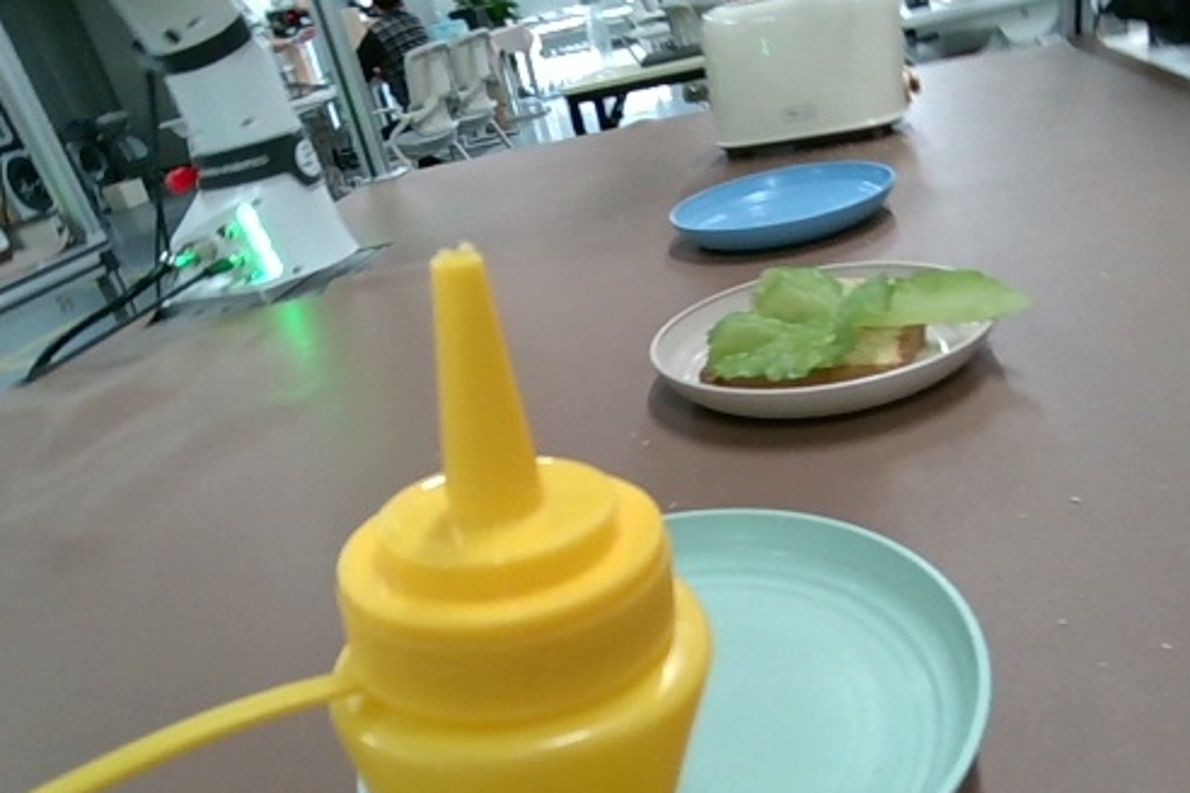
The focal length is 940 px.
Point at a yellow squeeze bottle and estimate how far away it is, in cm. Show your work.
Pixel: (526, 658)
Edges: (349, 645), (692, 717)
Apparent span = sqrt((692 - 349)^2 + (717 - 645)^2) = 350 px
Real span: about 3.4 cm
Distance from the camera = focal length * real span / apparent span = 940 * 3.4 / 350 = 9.1 cm
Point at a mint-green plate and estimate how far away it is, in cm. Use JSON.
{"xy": [847, 690], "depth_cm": 30.5}
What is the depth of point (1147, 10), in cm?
136.9
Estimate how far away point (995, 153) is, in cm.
91.0
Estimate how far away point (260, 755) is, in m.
0.347
